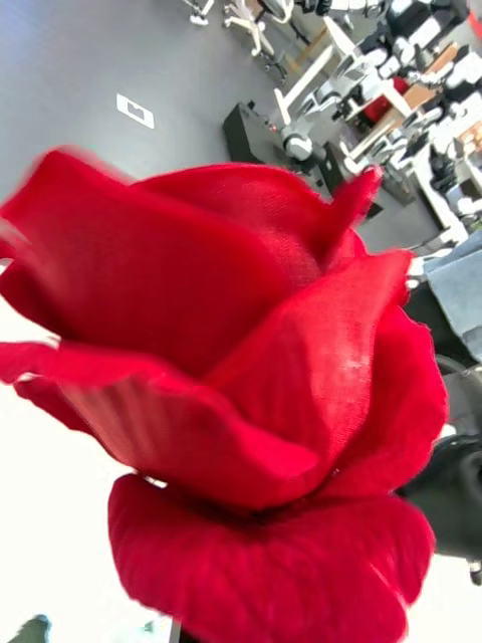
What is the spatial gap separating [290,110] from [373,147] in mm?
908

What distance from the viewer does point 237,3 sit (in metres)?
4.211

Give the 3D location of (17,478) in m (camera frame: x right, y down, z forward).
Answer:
(-0.208, 0.148, 0.366)

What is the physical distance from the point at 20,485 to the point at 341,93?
2.683m

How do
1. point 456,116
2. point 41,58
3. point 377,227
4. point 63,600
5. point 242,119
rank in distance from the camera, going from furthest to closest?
1. point 377,227
2. point 456,116
3. point 242,119
4. point 41,58
5. point 63,600

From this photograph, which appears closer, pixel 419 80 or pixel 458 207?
pixel 458 207

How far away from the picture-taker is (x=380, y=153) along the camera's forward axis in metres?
3.860

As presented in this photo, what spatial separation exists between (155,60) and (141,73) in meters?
0.311

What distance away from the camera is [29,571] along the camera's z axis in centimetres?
33.8

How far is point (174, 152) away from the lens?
2267mm

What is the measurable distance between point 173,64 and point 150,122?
90.6 cm

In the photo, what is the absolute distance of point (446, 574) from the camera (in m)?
0.674

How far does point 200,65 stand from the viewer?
3119 mm

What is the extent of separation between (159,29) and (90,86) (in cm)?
133.3

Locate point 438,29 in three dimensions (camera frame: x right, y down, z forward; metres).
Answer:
(1.051, -1.541, 2.053)

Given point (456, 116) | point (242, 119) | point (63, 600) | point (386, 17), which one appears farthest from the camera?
point (456, 116)

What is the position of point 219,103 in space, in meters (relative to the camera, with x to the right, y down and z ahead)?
(-0.149, -1.672, 3.001)

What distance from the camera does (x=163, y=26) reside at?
3.031m

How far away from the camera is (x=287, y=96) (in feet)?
12.832

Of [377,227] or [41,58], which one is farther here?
[377,227]

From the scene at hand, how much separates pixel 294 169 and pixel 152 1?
6.123 ft

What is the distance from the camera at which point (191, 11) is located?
11.792 feet

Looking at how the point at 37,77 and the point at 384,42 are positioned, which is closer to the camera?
the point at 37,77
